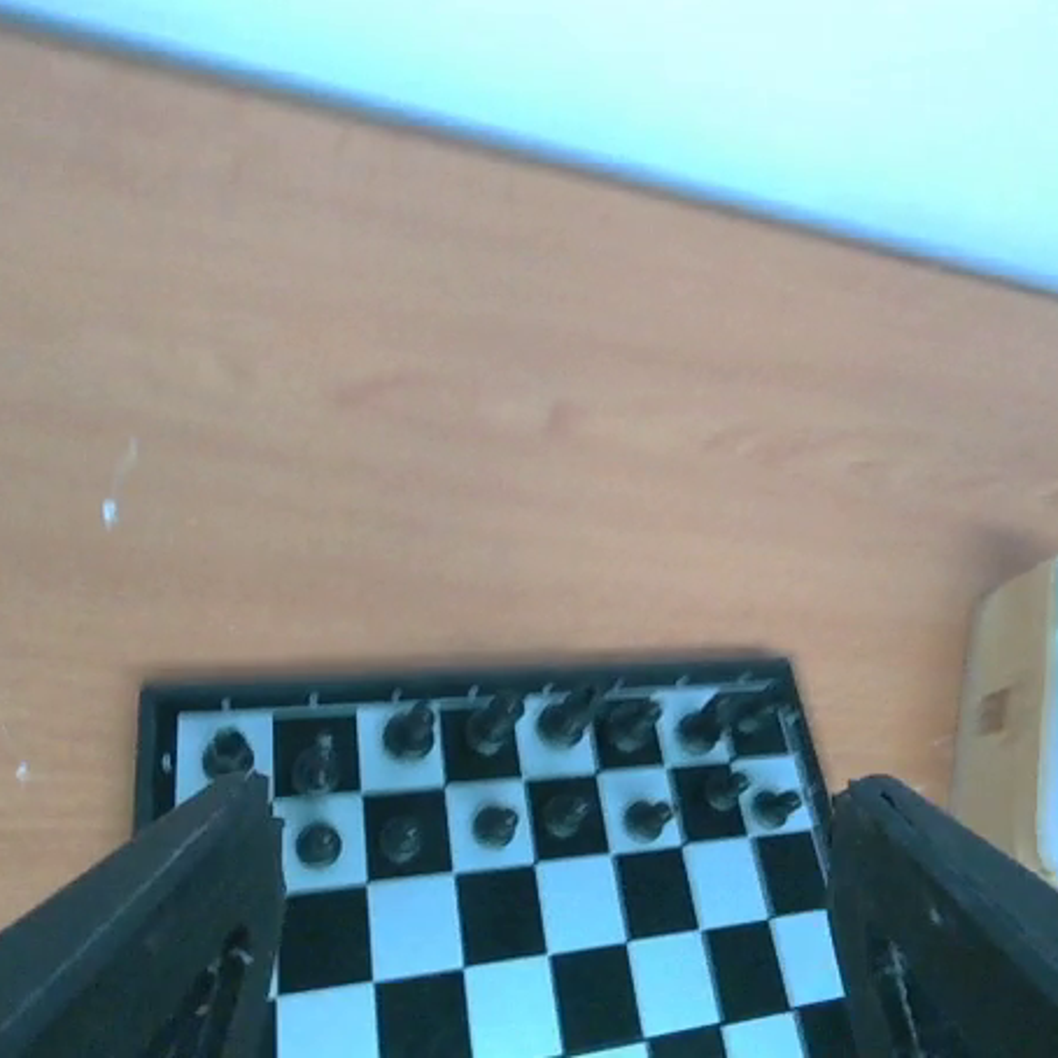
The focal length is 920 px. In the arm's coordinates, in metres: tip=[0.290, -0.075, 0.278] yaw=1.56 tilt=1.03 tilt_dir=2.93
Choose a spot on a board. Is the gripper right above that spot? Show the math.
Board: pixel (576, 905)
Going straight down, the gripper lands at: (315, 995)
Gap right in the image ≈ 0.092 m
Gap up in the image ≈ 0.033 m
Image right, in the arm's axes = (cos(yaw), sin(yaw)) = (cos(1.56), sin(1.56)) = (0.011, 1.000)
Image up, in the arm's axes = (-sin(yaw), cos(yaw)) = (-1.000, 0.011)
Move = gap right × image right + gap up × image up = 0.092 × (0.011, 1.000) + 0.033 × (-1.000, 0.011) = (-0.032, 0.092) m
Target = tip + move = (0.290, -0.075) + (-0.032, 0.092) = (0.258, 0.017) m
Length of the move = √((-0.032)² + 0.092²) = 0.097 m
Lined up (within 0.02 m)? 0.097 ≥ 0.02, so no
